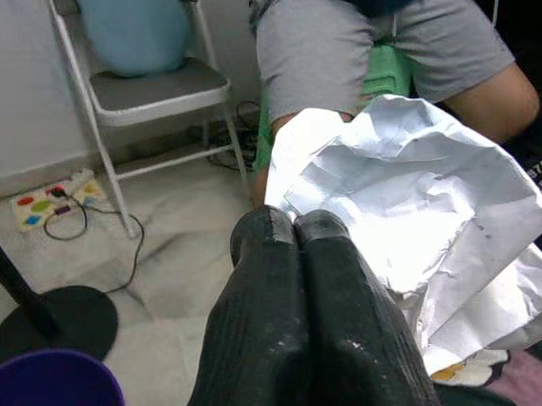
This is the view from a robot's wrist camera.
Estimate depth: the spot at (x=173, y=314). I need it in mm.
About 928mm.

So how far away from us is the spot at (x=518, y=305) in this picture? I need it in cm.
About 11.3cm.

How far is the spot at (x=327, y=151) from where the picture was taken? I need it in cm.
About 10.7cm.

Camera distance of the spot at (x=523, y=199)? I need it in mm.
About 99mm.

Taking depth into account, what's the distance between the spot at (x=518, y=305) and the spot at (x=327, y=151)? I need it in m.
About 0.071m.

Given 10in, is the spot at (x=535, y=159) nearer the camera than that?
No.

